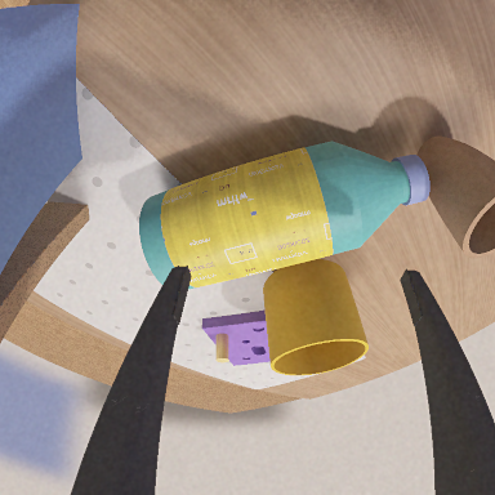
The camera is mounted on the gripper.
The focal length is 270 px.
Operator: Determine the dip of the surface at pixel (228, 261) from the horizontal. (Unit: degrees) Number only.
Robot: 5
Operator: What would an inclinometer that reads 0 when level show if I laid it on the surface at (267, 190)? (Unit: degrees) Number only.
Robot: 60
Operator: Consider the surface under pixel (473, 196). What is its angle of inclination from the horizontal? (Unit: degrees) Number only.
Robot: 89
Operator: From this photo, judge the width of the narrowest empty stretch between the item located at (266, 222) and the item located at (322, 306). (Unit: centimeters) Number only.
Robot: 5.4
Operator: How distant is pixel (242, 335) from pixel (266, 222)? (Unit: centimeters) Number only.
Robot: 22.3
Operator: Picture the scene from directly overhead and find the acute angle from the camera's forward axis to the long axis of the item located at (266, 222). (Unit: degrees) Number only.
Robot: 73
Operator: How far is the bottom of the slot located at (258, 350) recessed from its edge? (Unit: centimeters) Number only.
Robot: 1.2
